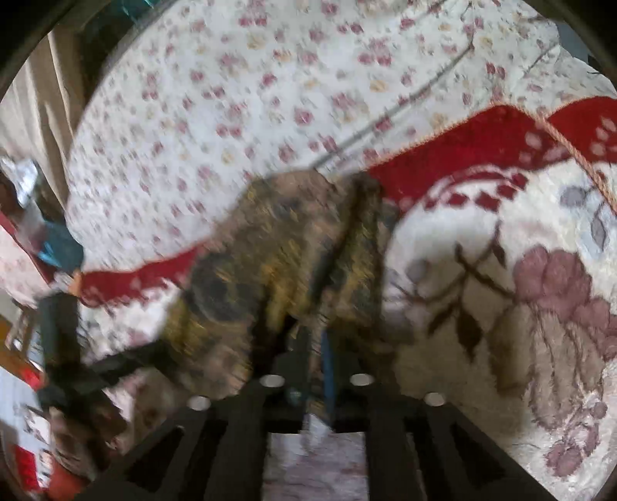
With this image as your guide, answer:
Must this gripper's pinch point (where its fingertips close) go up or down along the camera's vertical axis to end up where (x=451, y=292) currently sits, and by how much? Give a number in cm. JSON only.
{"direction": "up", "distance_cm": 2.2}

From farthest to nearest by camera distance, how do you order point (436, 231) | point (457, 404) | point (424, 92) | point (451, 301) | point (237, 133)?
point (237, 133)
point (424, 92)
point (436, 231)
point (451, 301)
point (457, 404)

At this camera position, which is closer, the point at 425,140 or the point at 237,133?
the point at 425,140

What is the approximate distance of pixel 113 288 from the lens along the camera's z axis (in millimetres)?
530

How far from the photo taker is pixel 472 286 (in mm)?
140

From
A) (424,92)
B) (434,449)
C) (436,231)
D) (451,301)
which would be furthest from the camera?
(424,92)

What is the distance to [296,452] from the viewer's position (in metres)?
0.13

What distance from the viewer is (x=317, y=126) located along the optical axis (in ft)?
0.97

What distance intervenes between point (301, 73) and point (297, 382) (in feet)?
1.31

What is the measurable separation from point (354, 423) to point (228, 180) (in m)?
0.39

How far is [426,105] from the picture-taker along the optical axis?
9.46 inches

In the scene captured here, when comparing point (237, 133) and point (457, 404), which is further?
point (237, 133)

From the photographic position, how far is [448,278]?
15.8cm

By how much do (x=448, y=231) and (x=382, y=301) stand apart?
87 millimetres

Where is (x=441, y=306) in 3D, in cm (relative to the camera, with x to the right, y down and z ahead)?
(9.4, 2.4, 15.0)

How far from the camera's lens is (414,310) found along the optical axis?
0.16 m

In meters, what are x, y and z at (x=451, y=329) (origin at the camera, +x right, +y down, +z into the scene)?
(0.095, 0.038, 0.135)

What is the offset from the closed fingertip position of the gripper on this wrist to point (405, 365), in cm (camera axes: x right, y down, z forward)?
(6.3, 2.6, 1.2)

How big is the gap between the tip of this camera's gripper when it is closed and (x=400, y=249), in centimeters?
12.7

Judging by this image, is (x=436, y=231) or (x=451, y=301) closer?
(x=451, y=301)

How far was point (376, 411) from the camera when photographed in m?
0.06

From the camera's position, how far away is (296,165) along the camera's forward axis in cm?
33.0

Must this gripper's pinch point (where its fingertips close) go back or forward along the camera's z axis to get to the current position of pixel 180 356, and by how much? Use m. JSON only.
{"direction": "forward", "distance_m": 0.066}

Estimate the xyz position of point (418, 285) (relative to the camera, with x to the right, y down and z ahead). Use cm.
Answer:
(8.5, 1.1, 17.3)

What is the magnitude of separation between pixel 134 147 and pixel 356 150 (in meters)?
0.48

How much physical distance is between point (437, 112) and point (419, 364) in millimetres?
321

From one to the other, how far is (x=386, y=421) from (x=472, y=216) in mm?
192
